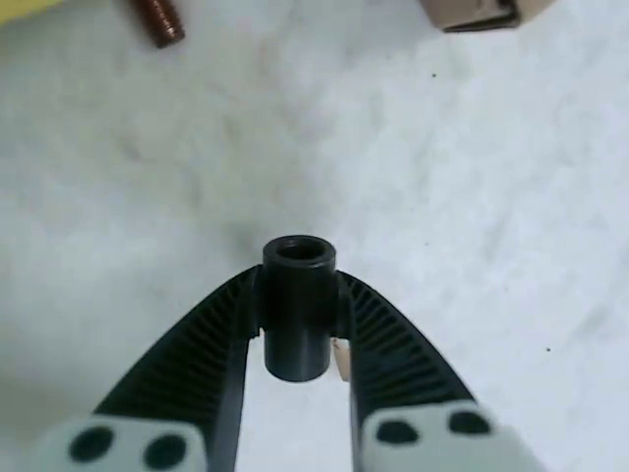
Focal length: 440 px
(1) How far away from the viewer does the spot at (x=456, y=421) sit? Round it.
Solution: 8 cm or so.
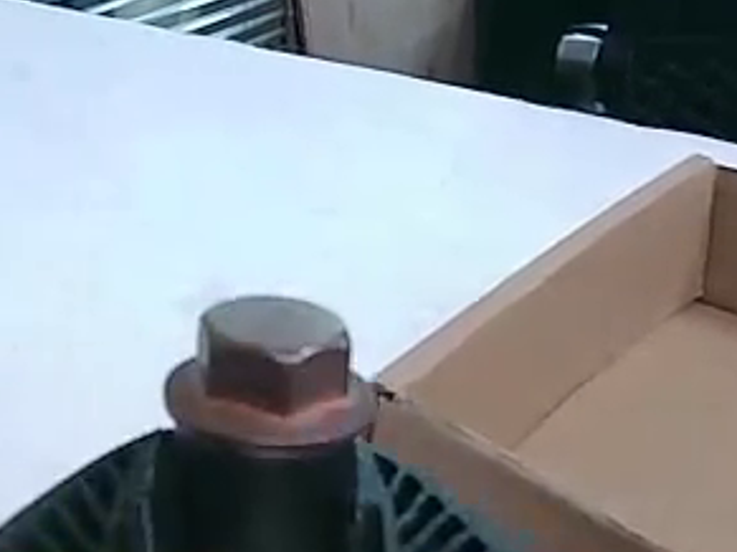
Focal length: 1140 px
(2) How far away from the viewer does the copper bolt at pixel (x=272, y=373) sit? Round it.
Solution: 11 cm or so.
